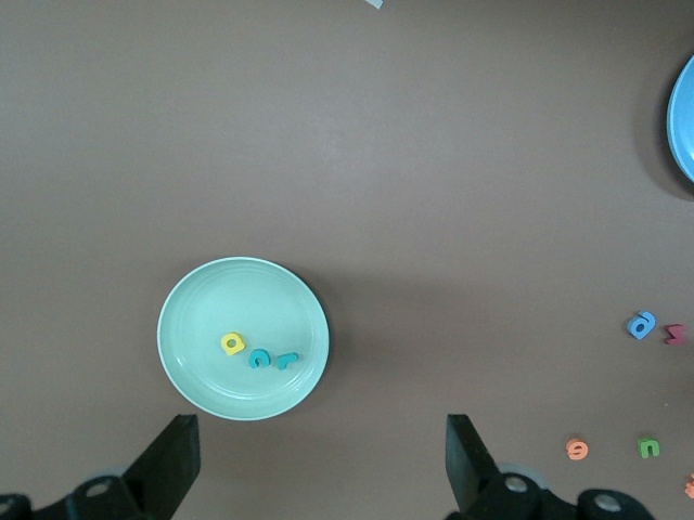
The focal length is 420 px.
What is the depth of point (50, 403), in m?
0.52
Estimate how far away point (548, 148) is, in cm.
48.4
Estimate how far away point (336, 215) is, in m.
0.49
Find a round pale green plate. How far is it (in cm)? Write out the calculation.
Position in the image: (249, 297)
Endpoints: (157, 338), (328, 338)
Apparent size = 328 − 157 = 171 px
Real size ≈ 19.7 cm
Distance from the camera = focal length × real size ÷ apparent size = 420 × 19.7 ÷ 171 = 48.4 cm
